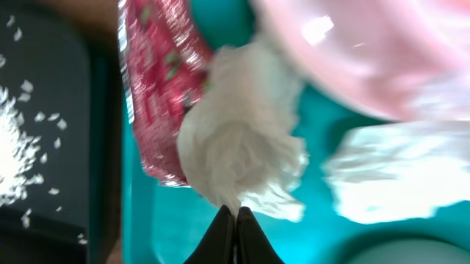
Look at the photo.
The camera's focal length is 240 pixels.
Relative to the gripper, where exactly is the red wrapper at pixel (165, 51): left/right, above/below, ahead/behind? Use a full sentence.

To touch the red wrapper at pixel (165, 51), the robot must shift its gripper 3.1 cm to the left, 5.7 cm up and 4.4 cm forward.

In this wrist-cam shot, is the teal tray at pixel (169, 215) right of the fingers?

no

Estimate the camera's range to the teal tray at pixel (169, 215). Use a full sentence.

The photo places the teal tray at pixel (169, 215) at a depth of 16.9 cm.

